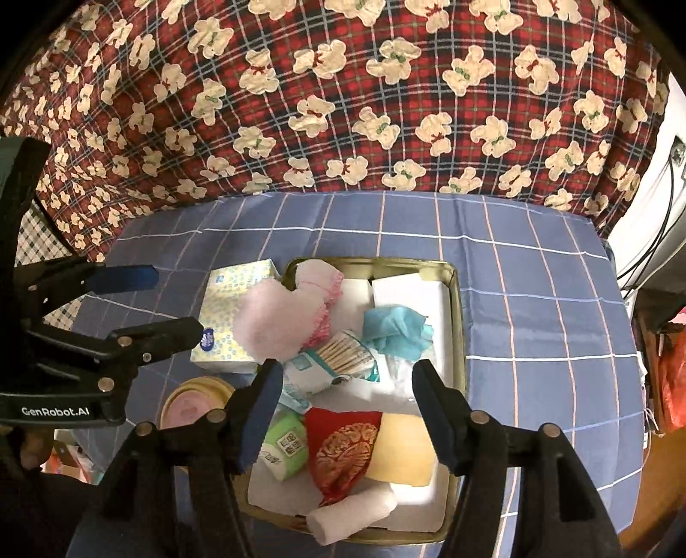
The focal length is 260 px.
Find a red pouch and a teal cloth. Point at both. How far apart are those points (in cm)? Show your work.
Red pouch: pixel (343, 447), depth ≈ 18.6 cm
Teal cloth: pixel (396, 332), depth ≈ 24.5 cm
Difference across the image ≈ 9.9 cm
Depth difference = 24.5 - 18.6 = 5.9 cm
Straight-line distance = √(difference across the image² + depth difference²) = √(9.9² + 5.9²) = 11.5 cm
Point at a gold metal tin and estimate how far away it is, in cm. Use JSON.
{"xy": [458, 326], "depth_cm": 25.3}
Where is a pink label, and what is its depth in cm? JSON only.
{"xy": [197, 401], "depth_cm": 22.4}
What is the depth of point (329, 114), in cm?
31.9
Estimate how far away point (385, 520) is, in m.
0.18
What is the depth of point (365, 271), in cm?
31.9
